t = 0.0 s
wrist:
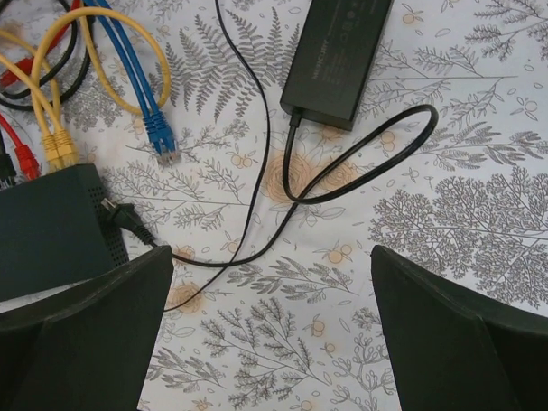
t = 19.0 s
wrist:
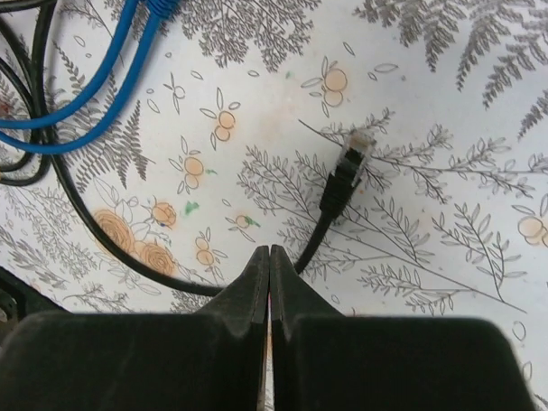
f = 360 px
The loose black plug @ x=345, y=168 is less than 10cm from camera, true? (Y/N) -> N
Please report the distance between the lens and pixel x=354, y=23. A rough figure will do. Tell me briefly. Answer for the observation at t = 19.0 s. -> It's 15cm away.
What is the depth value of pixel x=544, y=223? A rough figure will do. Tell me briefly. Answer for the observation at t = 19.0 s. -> Approximately 15cm.
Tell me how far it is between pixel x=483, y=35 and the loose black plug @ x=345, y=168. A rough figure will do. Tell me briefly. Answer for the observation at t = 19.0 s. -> About 7cm.
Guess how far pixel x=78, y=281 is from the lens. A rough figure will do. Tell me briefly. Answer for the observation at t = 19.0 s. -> It's 30cm away.
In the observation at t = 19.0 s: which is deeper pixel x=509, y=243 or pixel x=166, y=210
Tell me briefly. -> Pixel x=166, y=210 sits farther back.
